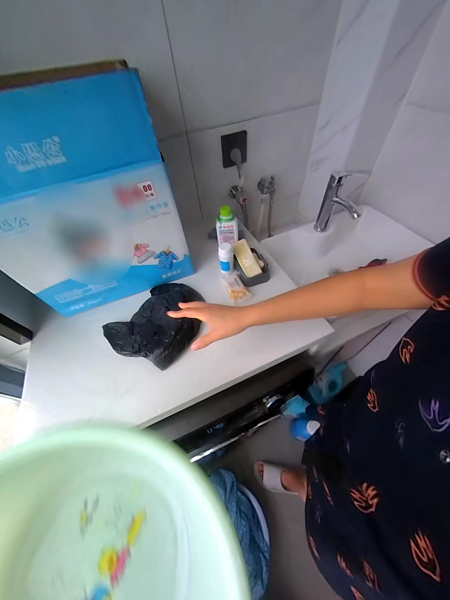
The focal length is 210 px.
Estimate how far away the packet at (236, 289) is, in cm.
59.7
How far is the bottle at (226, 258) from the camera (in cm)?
61.6
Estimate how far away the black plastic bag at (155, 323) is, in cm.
54.3
